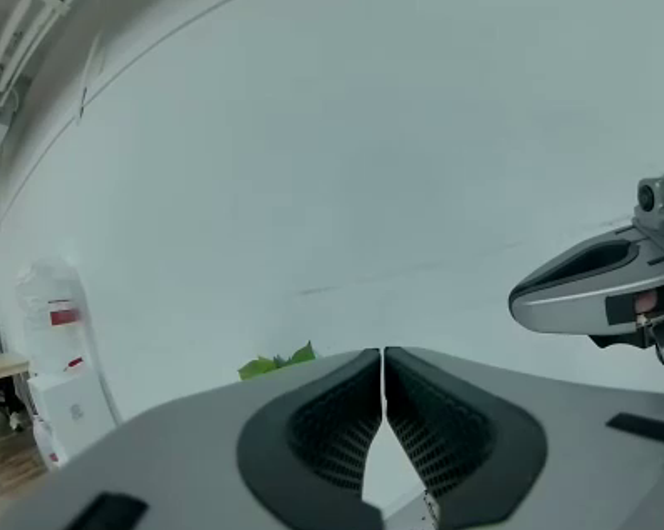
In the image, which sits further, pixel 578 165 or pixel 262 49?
pixel 262 49

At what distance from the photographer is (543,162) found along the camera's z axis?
0.402 meters

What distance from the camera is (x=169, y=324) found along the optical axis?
722 mm

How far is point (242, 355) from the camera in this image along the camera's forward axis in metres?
0.644

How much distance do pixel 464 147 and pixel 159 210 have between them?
2.835 ft

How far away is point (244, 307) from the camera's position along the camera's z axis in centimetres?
63.1

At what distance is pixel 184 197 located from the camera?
0.677 metres

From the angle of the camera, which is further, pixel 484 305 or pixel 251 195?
pixel 251 195

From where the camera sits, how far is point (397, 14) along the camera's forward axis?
0.460 metres

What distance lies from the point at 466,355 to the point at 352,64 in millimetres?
740

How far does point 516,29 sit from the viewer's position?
0.370 m

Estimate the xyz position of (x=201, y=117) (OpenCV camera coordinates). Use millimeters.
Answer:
(-408, -425, 652)

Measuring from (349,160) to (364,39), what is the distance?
0.351m

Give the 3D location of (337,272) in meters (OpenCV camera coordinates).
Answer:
(0.012, 0.017, 0.553)

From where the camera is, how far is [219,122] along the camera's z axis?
631 mm

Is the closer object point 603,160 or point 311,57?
point 603,160

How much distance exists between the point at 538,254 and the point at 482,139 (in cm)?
28.0

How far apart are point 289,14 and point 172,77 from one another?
1.537 ft

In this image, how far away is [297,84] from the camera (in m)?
0.555

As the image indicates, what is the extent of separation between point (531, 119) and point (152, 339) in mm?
1230

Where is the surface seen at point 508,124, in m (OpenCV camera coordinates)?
(0.383, -0.308, 0.417)
